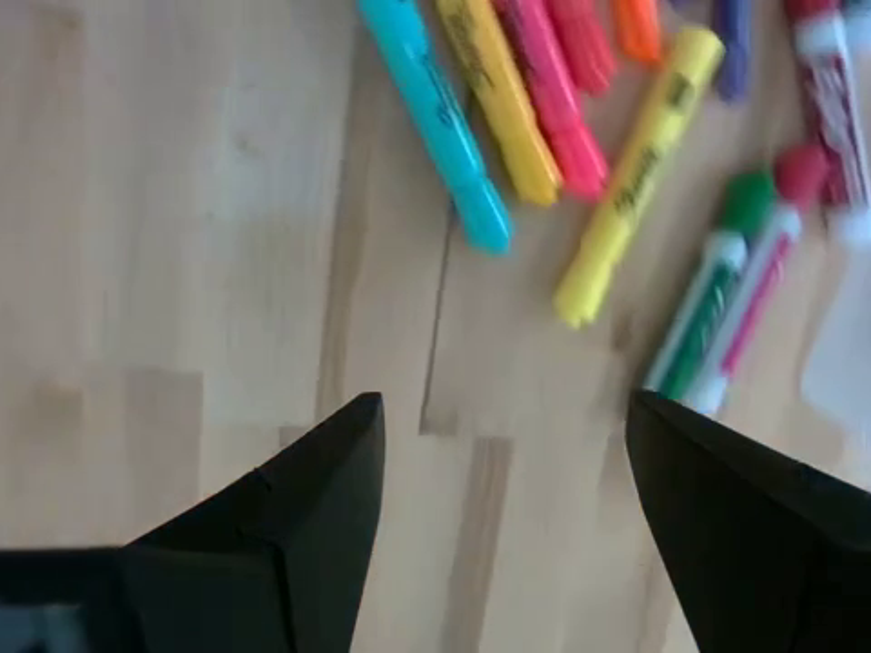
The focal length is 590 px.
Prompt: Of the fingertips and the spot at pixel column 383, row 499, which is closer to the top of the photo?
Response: The fingertips are closer to the top edge than the spot at pixel column 383, row 499.

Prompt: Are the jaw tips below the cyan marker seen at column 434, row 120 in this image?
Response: Yes.

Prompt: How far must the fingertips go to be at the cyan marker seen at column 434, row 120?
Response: That's about 132 millimetres.

